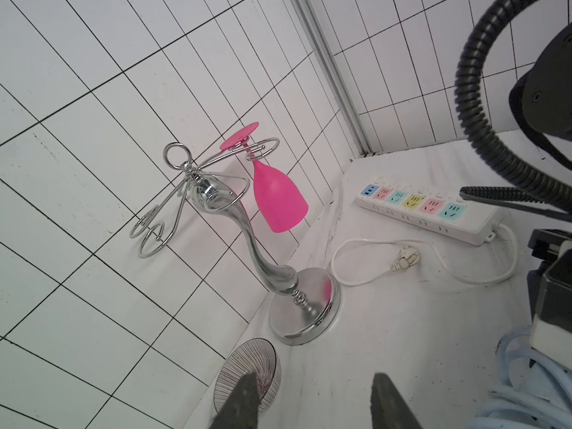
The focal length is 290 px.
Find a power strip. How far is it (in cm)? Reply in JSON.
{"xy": [431, 207], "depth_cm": 50.7}
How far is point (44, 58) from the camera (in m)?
0.375
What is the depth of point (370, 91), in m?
0.753
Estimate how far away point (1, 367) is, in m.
0.350
